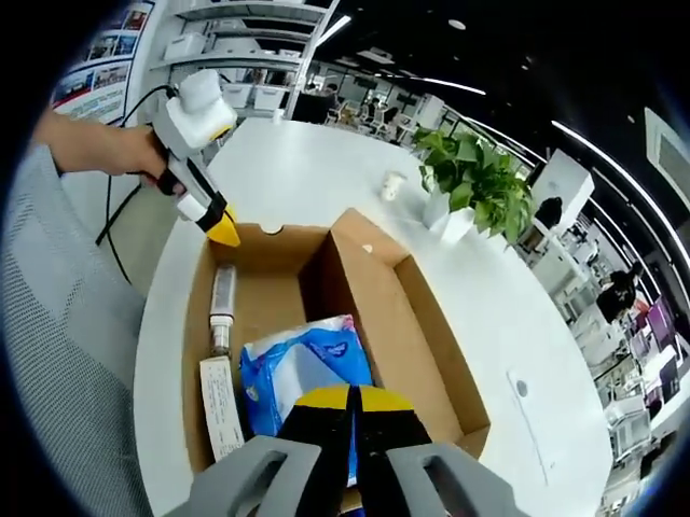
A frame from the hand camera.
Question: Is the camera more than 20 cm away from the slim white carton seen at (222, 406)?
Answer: no

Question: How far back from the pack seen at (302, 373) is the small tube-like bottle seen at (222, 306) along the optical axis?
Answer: 10.2 cm

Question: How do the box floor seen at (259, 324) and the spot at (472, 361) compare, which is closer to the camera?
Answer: the box floor seen at (259, 324)

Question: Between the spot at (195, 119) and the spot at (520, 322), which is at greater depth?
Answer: the spot at (520, 322)

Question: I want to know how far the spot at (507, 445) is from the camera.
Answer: 23.0 cm

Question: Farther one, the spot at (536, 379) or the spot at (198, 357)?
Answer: the spot at (536, 379)

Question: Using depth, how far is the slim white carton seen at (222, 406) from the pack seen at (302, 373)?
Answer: 8.3 cm

